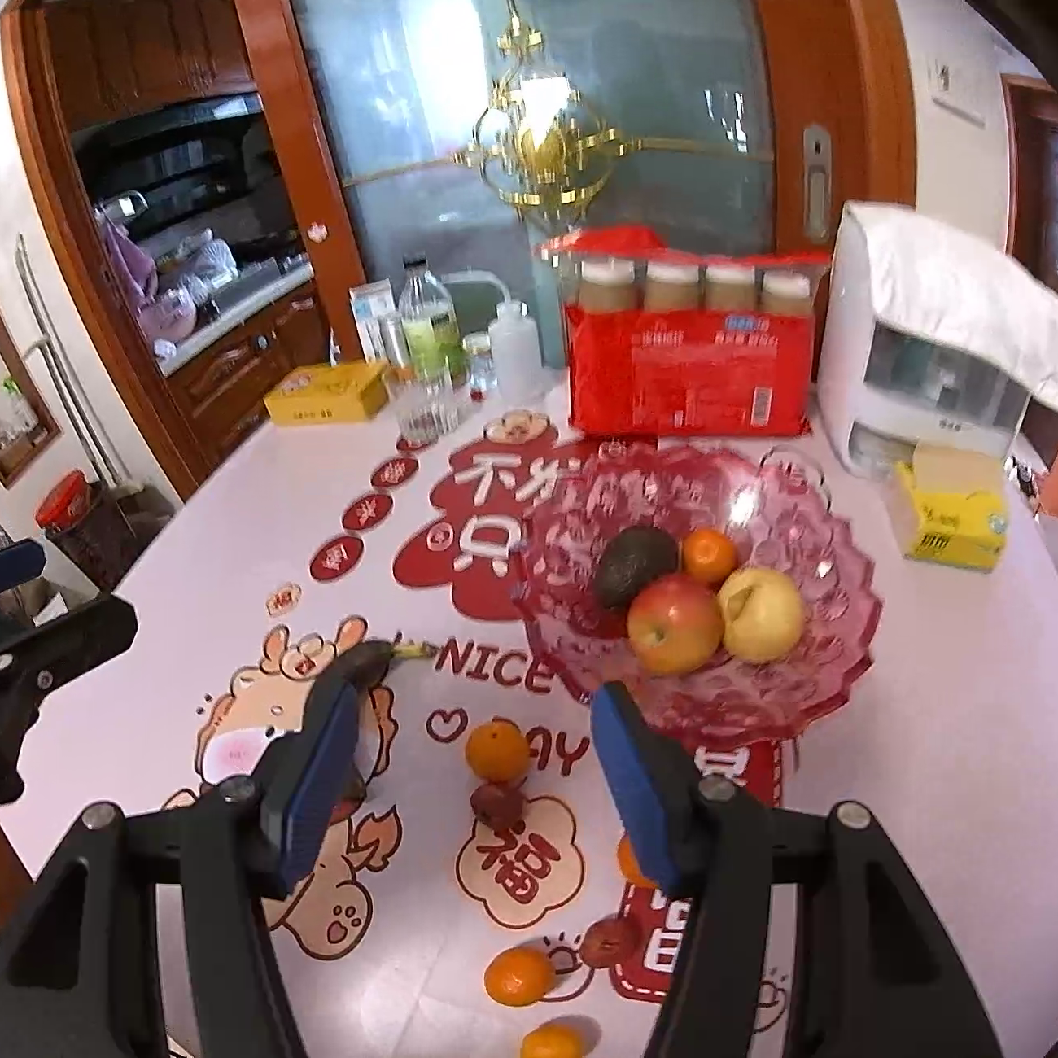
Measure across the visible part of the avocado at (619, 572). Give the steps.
Real size ≈ 7.4 cm
Opposite edges: (592, 594), (670, 534)
Apparent size = √((670 - 592)² + (594 - 534)²) = 98 px
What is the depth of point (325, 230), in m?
0.609
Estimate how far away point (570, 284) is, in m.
0.435
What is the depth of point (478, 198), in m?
0.541
